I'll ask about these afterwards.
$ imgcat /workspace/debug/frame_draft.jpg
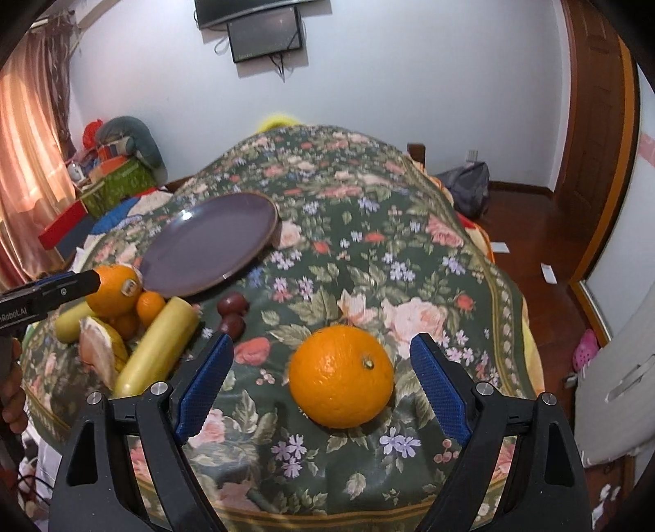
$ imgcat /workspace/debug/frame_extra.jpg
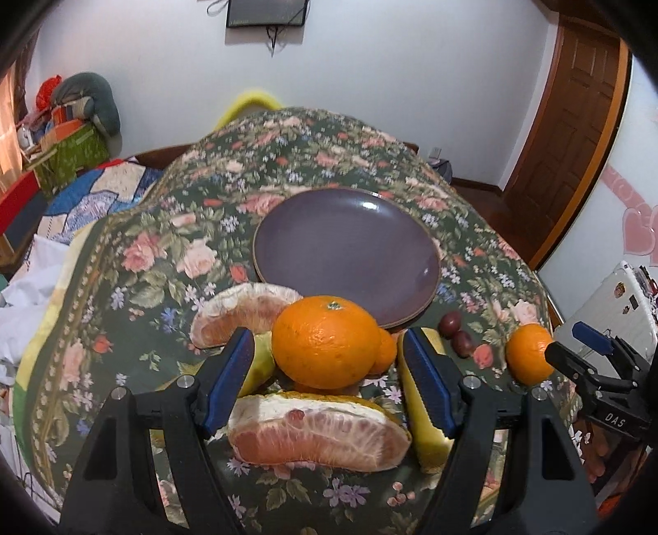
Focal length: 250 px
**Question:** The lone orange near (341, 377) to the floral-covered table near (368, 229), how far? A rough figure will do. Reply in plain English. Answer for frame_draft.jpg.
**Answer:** 200 mm or so.

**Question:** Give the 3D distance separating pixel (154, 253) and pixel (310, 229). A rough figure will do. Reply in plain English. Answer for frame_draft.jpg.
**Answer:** Best guess: 214 mm.

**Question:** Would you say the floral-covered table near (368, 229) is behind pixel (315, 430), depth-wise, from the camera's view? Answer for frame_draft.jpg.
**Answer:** yes

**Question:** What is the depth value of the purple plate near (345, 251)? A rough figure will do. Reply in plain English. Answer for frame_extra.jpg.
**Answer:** 266 mm.

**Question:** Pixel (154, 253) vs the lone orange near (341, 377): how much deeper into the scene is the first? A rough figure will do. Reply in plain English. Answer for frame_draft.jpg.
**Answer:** 162 mm farther.

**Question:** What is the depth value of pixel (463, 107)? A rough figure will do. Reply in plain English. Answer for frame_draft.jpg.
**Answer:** 1132 mm or so.

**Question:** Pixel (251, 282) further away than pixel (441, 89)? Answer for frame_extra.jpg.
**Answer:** no

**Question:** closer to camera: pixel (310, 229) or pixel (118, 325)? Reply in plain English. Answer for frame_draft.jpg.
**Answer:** Pretty sure it's pixel (118, 325).

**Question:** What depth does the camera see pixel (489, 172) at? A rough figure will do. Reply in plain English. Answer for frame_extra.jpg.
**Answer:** Depth: 1807 mm.

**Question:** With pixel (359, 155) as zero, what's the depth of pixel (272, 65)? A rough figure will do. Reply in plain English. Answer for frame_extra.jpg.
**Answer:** By about 494 mm.

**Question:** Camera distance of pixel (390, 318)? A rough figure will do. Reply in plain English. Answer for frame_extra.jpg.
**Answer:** Around 203 mm.

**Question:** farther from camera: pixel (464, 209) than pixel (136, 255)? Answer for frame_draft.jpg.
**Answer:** yes

